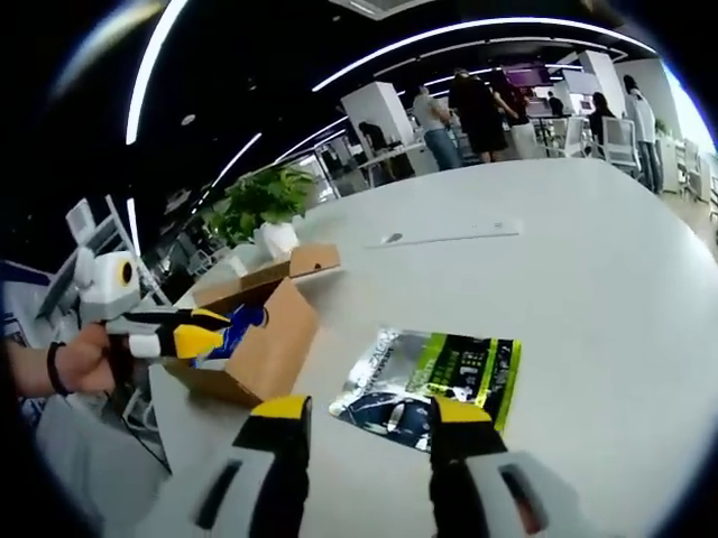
For the log: distance between the surface at (564,342) and the surface at (432,391)?
A: 13.4 centimeters
B: 6.3 centimeters
A
What's the range from the camera to the surface at (416,299)?
A: 30.0 centimeters
B: 49.3 centimeters
A
Depth estimate for the surface at (201,263), please.
A: 425.0 centimeters
B: 199.4 centimeters
C: 136.5 centimeters
D: 291.1 centimeters
A
